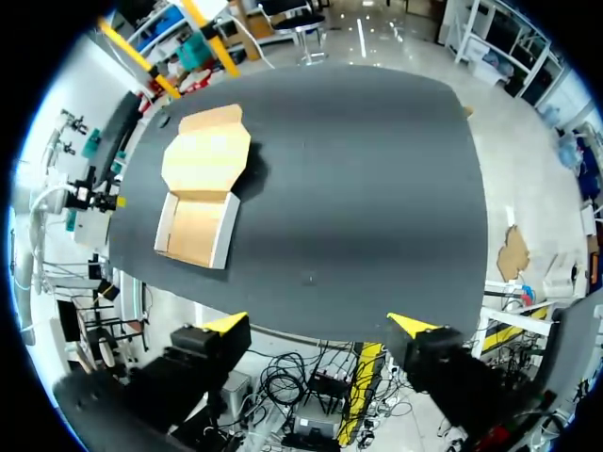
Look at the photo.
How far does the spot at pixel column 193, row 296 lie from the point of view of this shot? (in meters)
Roughly 0.364 meters.
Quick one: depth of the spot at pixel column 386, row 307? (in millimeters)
About 309 millimeters from the camera.
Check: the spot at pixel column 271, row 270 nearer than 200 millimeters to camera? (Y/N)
N.
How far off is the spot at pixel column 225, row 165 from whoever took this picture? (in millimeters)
323 millimeters or so.
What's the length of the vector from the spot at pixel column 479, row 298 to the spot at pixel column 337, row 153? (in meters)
About 0.412 meters.
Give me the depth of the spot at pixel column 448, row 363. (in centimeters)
The spot at pixel column 448, row 363 sits about 5.1 centimeters away.
